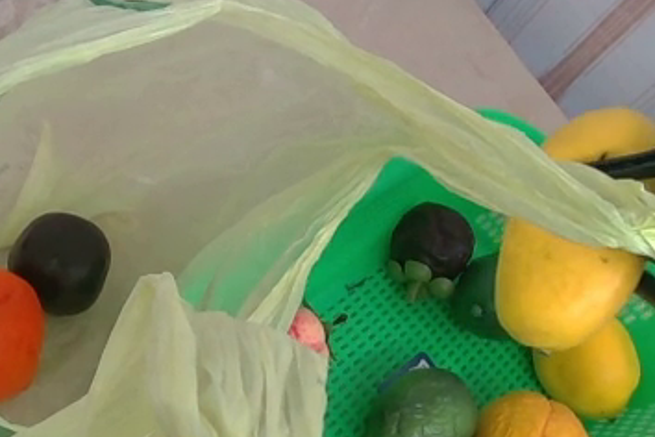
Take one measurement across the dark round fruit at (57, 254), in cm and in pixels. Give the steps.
Actual size ≈ 5.8 cm
Opposite edges: (28, 225), (98, 296)
Apparent size = √((98 - 28)² + (296 - 225)²) = 100 px
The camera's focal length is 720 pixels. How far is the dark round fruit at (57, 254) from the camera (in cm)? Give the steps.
Distance from the camera = focal length · actual size / apparent size = 720 · 5.8 / 100 = 41.8 cm
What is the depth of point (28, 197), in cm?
45.6
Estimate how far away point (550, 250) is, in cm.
30.2
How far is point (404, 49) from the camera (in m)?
0.703
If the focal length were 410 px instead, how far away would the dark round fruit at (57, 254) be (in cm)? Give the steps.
Distance from the camera = focal length · actual size / apparent size = 410 · 5.8 / 100 = 23.8 cm
